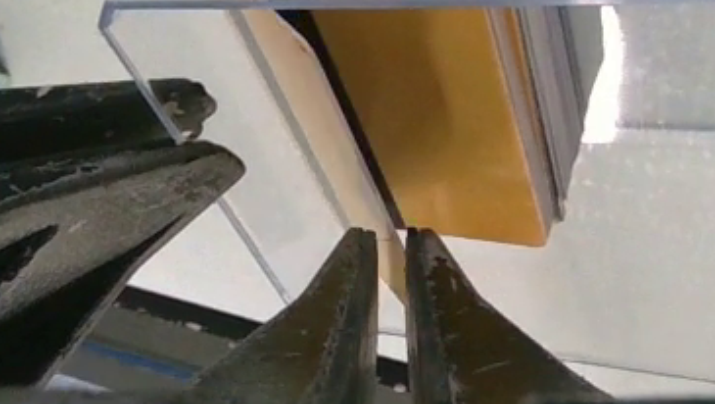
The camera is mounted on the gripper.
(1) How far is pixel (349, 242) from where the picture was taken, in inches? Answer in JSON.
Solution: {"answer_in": 5.3}
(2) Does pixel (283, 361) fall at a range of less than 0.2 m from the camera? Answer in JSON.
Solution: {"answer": true}
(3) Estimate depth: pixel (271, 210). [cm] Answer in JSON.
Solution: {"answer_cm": 18.7}
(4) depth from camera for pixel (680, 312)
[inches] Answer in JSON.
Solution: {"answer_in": 10.0}
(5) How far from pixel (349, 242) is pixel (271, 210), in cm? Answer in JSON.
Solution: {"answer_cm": 5.7}
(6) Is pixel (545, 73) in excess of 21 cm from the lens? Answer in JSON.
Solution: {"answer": false}
